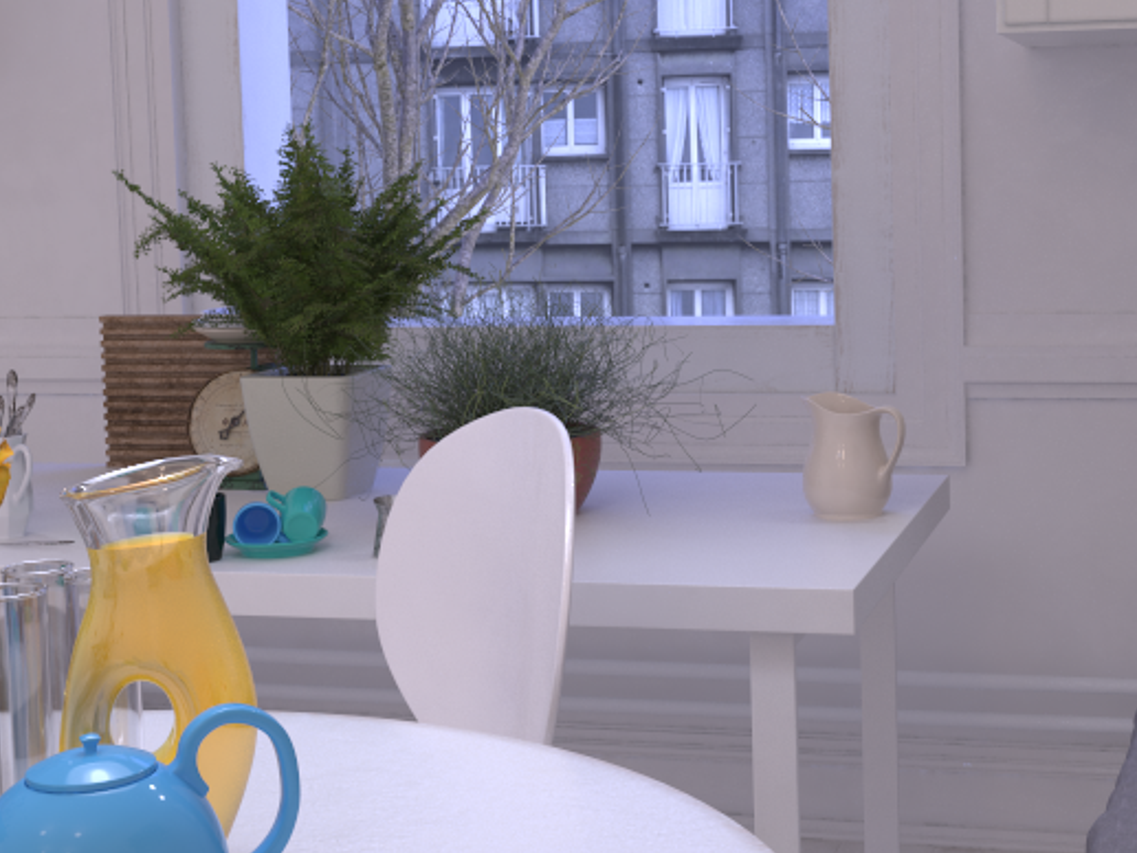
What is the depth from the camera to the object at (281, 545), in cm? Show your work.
Opposite edges: (226, 548), (326, 541)
Physical size parallel to the image plane ≈ 12.0 cm
Apparent size = √((326 − 226)² + (548 − 541)²) = 100 px
Focal length ≈ 1950 px
Distance from the camera = focal length × physical size / apparent size = 1950 × 12.0 / 100 = 234.0 cm
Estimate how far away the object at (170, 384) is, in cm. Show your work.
Opposite edges: (102, 360), (273, 360)
Physical size parallel to the image plane ≈ 26.4 cm
Apparent size = 273 − 102 = 171 px
Distance from the camera = focal length × physical size / apparent size = 1950 × 26.4 / 171 = 301.1 cm
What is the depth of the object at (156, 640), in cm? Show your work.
Opposite edges: (226, 457), (226, 834)
Physical size parallel to the image plane ≈ 23.9 cm
Apparent size = 834 − 457 = 377 px
Distance from the camera = focal length × physical size / apparent size = 1950 × 23.9 / 377 = 123.6 cm
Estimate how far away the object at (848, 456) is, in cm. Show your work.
Opposite edges: (844, 393), (844, 520)
Physical size parallel to the image plane ≈ 16.3 cm
Apparent size = 520 − 393 = 127 px
Distance from the camera = focal length × physical size / apparent size = 1950 × 16.3 / 127 = 250.3 cm
